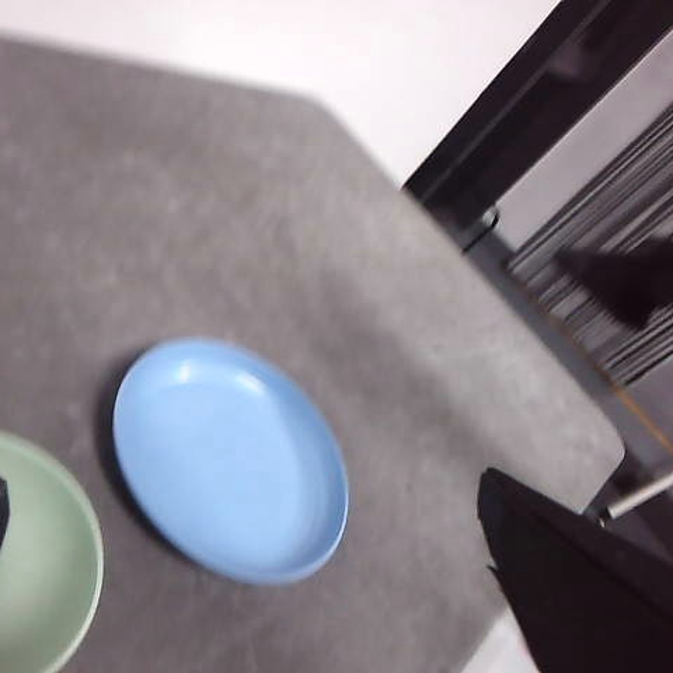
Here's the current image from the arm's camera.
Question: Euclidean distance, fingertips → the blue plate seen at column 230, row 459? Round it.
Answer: 15 in

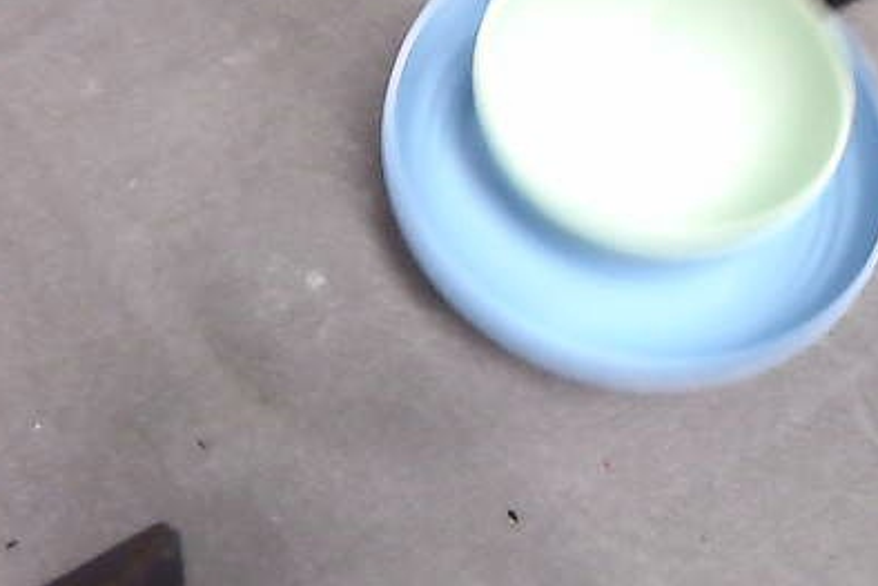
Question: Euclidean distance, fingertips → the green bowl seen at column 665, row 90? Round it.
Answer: 13 in

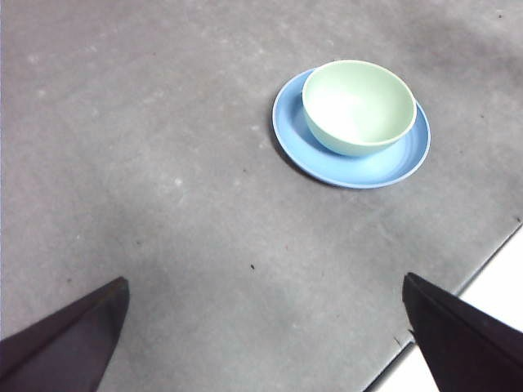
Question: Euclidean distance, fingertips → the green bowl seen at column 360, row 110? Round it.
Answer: 17 in

